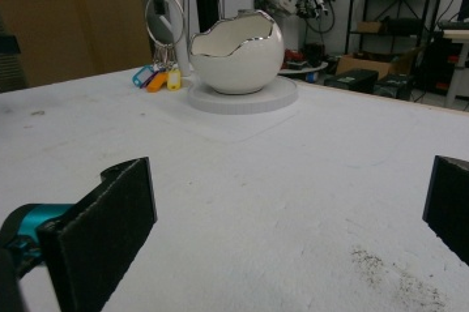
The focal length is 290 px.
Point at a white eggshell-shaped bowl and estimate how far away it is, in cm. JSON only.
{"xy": [237, 51], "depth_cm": 34.7}
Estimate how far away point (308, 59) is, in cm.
319.3
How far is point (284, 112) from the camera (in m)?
0.371
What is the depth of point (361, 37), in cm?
305.3
